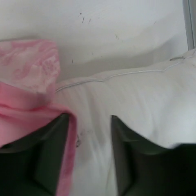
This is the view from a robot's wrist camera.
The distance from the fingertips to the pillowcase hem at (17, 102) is 7 centimeters.
